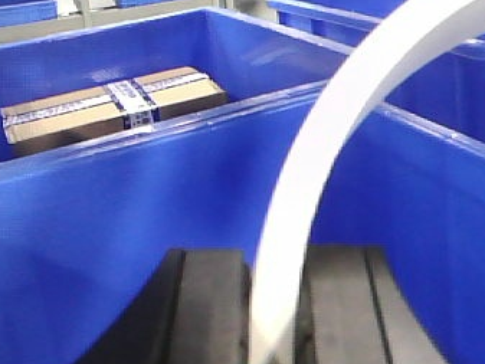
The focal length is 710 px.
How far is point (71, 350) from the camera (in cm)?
48.8
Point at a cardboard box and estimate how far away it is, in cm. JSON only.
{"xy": [82, 115], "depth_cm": 78.5}
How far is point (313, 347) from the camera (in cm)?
8.5
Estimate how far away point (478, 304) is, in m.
0.41
